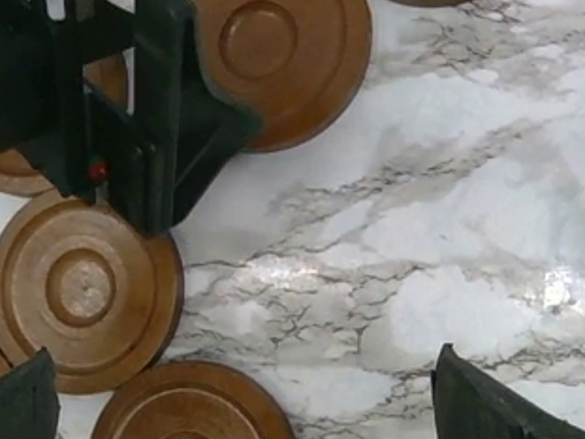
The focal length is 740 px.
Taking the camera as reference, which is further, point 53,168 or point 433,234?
point 433,234

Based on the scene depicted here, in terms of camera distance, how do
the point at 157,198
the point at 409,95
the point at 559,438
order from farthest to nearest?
the point at 409,95, the point at 157,198, the point at 559,438

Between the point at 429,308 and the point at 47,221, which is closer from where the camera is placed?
the point at 429,308

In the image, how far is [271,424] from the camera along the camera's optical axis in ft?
1.13

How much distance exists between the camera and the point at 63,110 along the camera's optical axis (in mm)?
260

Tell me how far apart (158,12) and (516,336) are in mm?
210

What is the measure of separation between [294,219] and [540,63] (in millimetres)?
135

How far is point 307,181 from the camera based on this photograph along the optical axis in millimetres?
367

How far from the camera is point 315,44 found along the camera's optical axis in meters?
0.37

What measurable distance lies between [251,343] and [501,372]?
0.12 m

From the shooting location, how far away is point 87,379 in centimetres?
37.2

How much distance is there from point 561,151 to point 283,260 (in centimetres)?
13.9

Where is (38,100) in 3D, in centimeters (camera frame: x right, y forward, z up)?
(-8.9, 26.0, 4.1)

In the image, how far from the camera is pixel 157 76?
249 millimetres

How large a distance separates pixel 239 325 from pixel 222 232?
0.155 ft

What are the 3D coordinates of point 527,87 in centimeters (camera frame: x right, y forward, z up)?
(10.8, 34.9, 6.0)

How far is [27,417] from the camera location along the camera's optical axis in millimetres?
128

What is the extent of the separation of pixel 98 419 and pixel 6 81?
0.19m

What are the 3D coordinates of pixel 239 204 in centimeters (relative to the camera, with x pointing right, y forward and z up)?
(-2.7, 37.4, 0.7)

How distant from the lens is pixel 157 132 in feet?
0.86

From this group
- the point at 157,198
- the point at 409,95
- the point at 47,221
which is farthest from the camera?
the point at 47,221

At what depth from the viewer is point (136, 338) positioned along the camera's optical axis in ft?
1.21

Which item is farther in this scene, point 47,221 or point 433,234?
point 47,221
